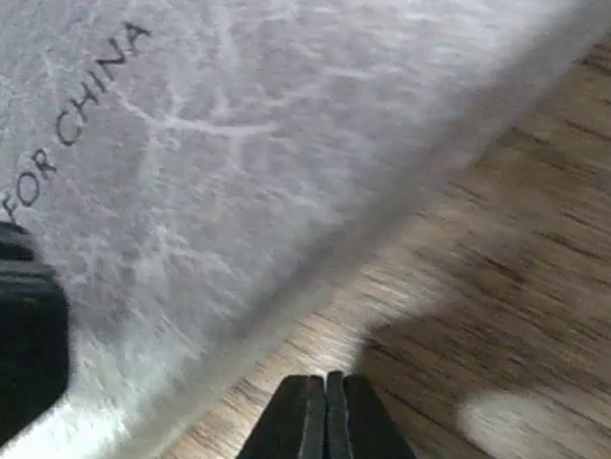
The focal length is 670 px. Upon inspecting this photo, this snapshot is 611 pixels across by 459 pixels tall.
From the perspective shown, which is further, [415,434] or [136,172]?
[415,434]

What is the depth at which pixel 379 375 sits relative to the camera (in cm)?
9.9

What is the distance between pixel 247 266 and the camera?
0.068 meters

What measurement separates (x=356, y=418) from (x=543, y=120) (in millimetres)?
43

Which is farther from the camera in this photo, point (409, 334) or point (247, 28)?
point (409, 334)

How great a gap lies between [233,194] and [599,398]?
0.053m

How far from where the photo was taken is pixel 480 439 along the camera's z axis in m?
0.092

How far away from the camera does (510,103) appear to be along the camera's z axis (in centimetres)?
6.3

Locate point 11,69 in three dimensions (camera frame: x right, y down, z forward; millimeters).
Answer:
(-37, -20, 83)

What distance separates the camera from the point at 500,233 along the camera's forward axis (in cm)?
8.8

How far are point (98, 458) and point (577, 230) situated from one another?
6.6cm

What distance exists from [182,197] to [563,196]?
4.7 centimetres

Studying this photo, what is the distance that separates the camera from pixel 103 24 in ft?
0.243

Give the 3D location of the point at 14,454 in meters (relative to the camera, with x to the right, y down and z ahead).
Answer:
(-0.038, 0.030, 0.091)

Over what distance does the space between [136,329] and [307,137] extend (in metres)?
0.031

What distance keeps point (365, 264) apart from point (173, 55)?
4.4 cm

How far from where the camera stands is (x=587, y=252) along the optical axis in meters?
0.083

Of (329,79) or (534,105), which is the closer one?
(329,79)

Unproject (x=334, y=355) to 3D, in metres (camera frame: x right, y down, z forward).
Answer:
(0.004, 0.019, 0.103)

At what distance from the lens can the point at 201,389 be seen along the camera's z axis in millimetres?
80

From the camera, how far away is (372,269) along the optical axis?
9.9cm
